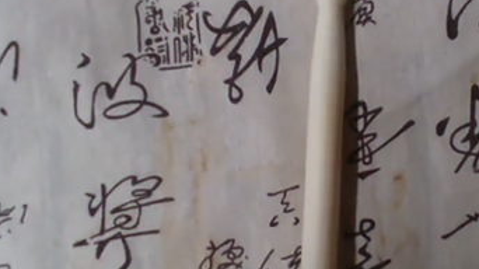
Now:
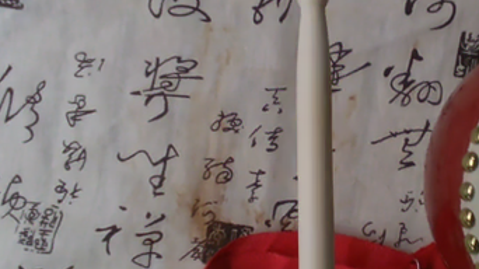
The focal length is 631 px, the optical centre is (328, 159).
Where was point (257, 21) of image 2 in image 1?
[235, 100]
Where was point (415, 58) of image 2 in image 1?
[478, 98]
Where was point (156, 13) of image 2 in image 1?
[87, 121]
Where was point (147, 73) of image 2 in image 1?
[92, 210]
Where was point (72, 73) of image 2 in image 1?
out of view
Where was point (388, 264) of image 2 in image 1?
out of view
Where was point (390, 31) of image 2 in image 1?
[431, 68]
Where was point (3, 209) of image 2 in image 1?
out of view
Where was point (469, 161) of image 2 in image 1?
out of view
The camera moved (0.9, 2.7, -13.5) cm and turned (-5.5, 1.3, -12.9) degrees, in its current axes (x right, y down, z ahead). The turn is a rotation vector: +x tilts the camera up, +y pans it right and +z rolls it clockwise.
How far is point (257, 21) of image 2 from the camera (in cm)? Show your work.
In image 1: (235, 100)
Lens distortion: small
With the camera's turn undone = (235, 100) rotated by (5.5, -1.3, 12.9) degrees = (242, 17)
Disparity in x = 242 - 257 = -15 px
Pixels from centre = 242 - 328 = -86 px
Depth = (focal length * move right - pixels from centre * move ahead) / disparity = (631 * 0.9 - (-86) * (-13.5)) / (-15) = (567.9 - 1161) / (-15) = -593.1 / (-15) = 39.5 cm
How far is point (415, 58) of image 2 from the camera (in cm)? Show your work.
In image 1: (478, 98)
Lens distortion: small
With the camera's turn undone = (478, 98) rotated by (5.5, -1.3, 12.9) degrees = (481, 71)
Disparity in x = 481 - 415 = 66 px
Pixels from centre = 481 - 328 = 153 px
Depth = (focal length * move right - pixels from centre * move ahead) / disparity = (631 * 0.9 - 153 * (-13.5)) / 66 = (567.9 - (-2065.5)) / 66 = 2633.4 / 66 = 39.9 cm
